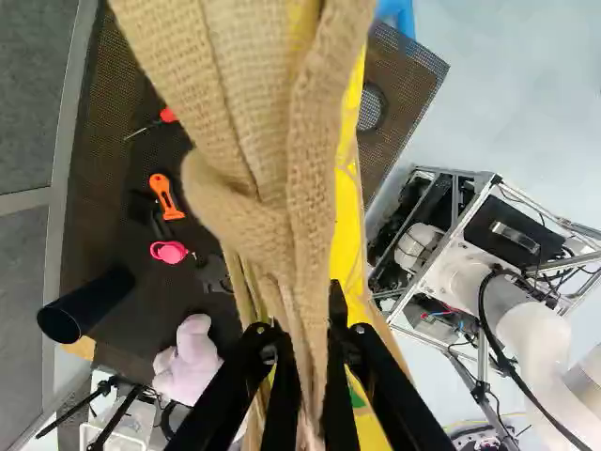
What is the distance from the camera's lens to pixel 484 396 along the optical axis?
0.57m

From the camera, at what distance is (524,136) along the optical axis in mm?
1016

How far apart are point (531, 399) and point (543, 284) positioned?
0.46 metres

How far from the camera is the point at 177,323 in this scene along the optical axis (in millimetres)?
594

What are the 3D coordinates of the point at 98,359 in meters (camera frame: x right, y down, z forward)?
(-0.626, 0.373, 0.641)

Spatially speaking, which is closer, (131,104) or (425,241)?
(131,104)

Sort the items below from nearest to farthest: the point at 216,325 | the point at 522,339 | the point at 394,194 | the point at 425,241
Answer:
the point at 522,339, the point at 216,325, the point at 425,241, the point at 394,194

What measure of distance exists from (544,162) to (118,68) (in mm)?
1652

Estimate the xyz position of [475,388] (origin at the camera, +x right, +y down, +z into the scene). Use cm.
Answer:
(46.3, 42.6, 59.3)

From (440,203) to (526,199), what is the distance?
0.23 m

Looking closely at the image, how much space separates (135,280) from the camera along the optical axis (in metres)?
0.55

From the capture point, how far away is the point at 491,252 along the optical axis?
631 millimetres

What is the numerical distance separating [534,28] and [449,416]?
2361mm

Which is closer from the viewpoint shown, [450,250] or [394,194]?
[450,250]

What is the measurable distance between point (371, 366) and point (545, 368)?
0.53m

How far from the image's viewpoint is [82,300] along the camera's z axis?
1.367 feet

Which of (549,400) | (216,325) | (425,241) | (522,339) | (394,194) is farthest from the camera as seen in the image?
(394,194)

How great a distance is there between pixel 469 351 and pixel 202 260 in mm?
894

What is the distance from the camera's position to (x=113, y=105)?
1.388ft

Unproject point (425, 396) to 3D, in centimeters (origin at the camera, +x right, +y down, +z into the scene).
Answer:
(83.5, 114.4, 153.6)

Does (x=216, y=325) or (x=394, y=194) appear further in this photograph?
(x=394, y=194)

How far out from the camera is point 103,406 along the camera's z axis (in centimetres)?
90.6

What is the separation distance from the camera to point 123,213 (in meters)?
0.49
